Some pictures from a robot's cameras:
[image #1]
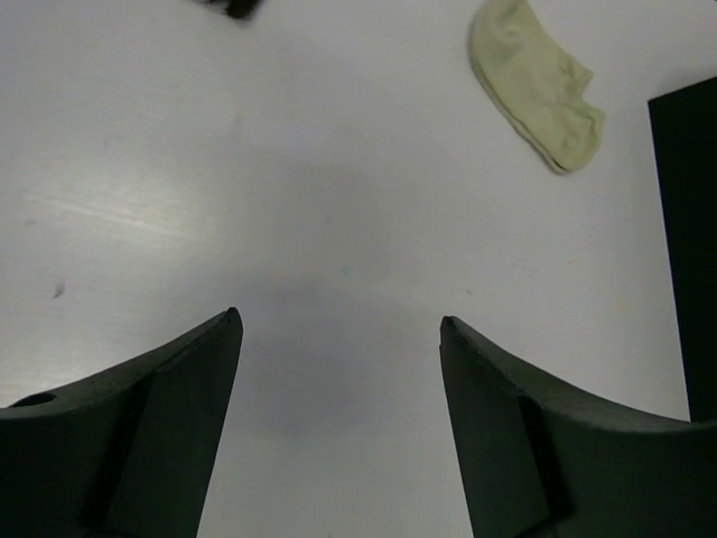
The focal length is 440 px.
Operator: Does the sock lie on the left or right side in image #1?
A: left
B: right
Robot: B
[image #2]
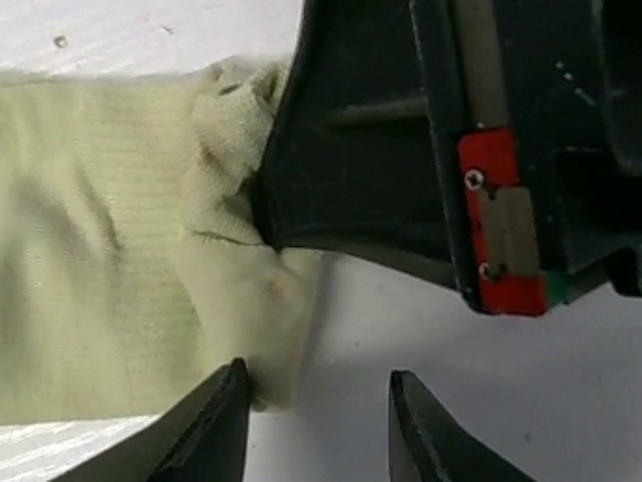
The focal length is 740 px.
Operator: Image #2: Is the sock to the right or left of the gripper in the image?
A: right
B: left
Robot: B
